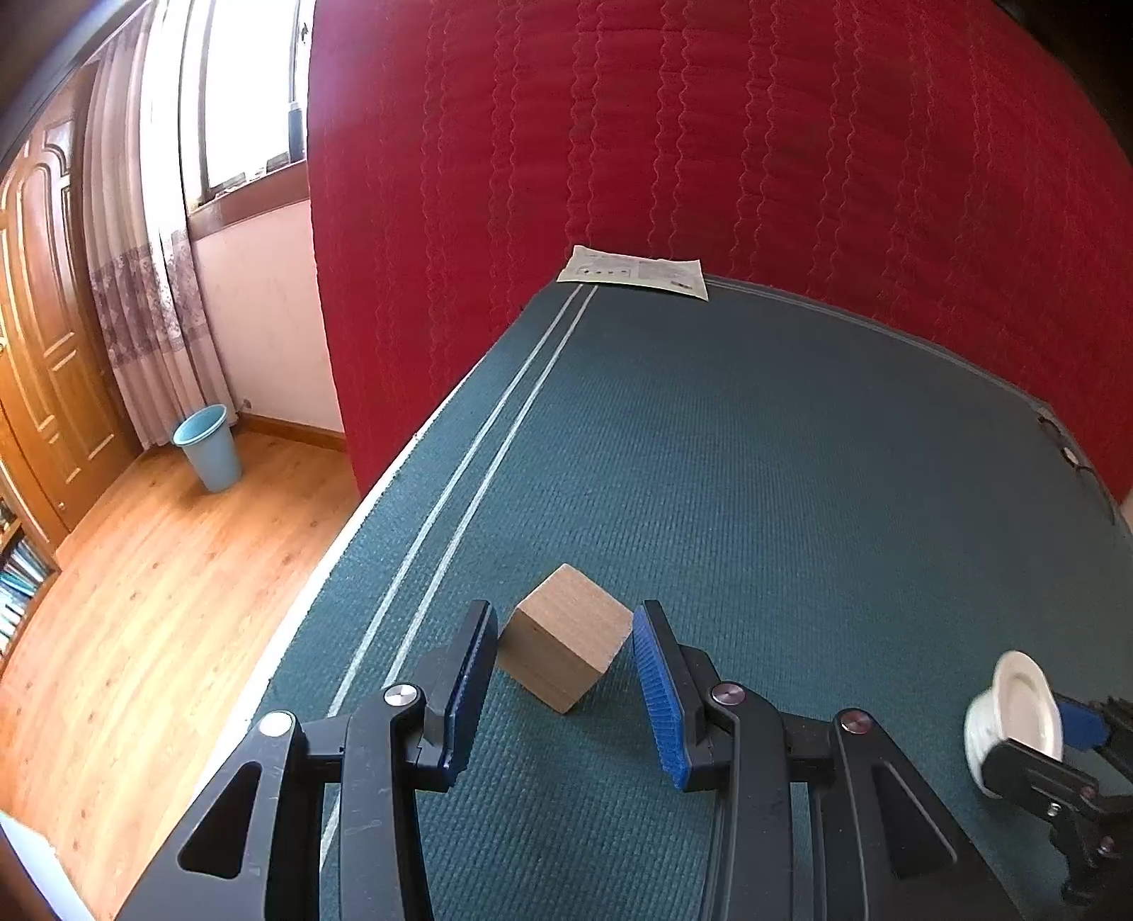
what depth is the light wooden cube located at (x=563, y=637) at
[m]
0.113 metres
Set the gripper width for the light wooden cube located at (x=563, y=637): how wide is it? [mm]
30 millimetres
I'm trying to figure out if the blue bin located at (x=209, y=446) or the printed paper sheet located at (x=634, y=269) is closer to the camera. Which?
the printed paper sheet
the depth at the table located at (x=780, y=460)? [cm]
21.0 centimetres
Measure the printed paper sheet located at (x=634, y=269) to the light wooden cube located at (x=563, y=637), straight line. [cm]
39.7 centimetres
